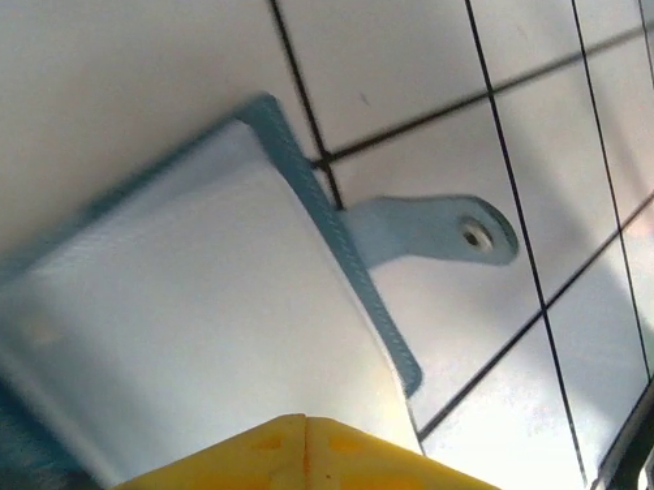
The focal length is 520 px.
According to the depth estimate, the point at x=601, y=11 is 29.8 centimeters from the camera.
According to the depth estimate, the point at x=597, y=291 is 27.8 centimeters from the camera.
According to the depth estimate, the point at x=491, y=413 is 20.8 centimeters from the camera.
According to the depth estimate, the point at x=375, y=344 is 16.2 centimeters from the camera.
